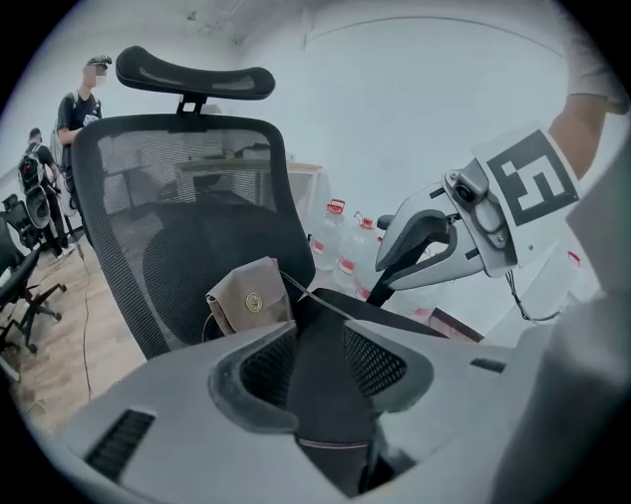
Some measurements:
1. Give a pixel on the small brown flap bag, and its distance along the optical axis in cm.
(x=249, y=295), 26.7 centimetres
